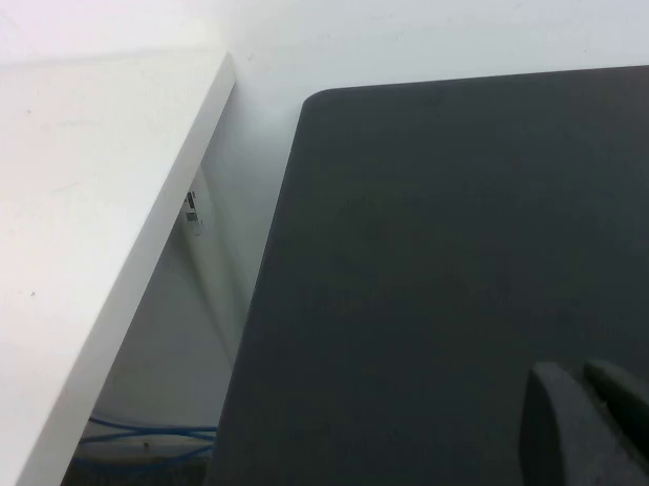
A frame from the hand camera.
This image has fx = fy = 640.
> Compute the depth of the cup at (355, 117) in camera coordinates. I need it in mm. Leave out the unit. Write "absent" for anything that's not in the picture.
absent
> Looking at this photo, what's the depth of the white shelf at (87, 230) in mm? Leave out the unit. Write "absent" for anything that's not in the picture.
428
